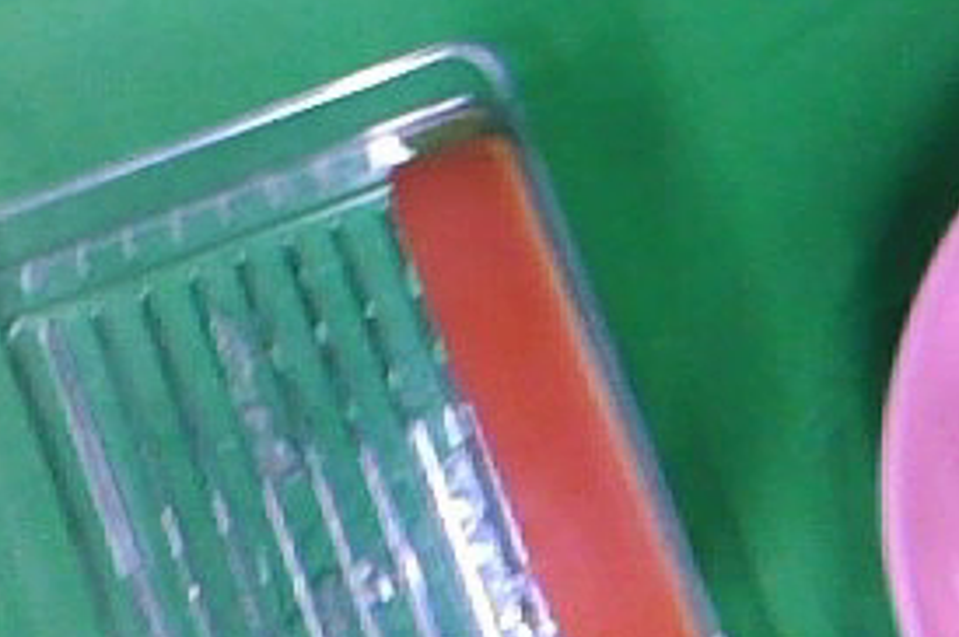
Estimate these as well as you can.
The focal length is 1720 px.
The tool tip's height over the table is 24.8 centimeters.
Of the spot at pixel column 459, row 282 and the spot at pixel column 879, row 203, the spot at pixel column 459, row 282 is higher.
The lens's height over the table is 37.1 centimeters.
